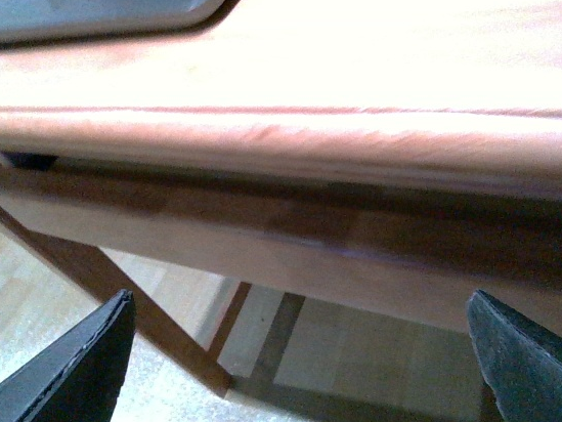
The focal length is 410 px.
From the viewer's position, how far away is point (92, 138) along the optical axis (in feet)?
0.441

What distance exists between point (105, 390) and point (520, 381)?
8.6 cm

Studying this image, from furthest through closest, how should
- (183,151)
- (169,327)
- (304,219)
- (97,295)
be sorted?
(169,327) > (97,295) > (304,219) > (183,151)

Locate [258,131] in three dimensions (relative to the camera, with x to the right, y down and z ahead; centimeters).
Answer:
(-0.6, -2.0, 10.5)

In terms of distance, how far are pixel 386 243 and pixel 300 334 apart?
2.439 ft

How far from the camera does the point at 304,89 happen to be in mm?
107

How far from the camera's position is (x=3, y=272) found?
1.225 metres

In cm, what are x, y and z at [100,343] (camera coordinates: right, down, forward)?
(-3.6, 2.7, 8.0)

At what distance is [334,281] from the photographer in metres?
0.151

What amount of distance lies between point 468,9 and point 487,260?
0.070 metres

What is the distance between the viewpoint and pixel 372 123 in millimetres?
94

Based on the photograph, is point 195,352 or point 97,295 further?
point 195,352

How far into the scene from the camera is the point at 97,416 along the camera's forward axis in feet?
0.265

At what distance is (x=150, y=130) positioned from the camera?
121mm

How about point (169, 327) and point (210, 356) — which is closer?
point (169, 327)

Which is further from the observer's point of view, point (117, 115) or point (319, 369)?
point (319, 369)

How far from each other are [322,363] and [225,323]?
0.665 feet

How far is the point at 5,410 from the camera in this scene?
60 millimetres

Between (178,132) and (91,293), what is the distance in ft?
1.322

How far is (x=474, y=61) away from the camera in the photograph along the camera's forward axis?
9.7cm

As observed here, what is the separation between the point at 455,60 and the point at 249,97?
5.2cm

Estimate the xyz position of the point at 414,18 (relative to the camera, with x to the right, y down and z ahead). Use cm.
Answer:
(3.8, -5.4, 11.7)

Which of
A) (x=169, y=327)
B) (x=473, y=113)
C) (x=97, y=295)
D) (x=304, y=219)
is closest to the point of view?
(x=473, y=113)
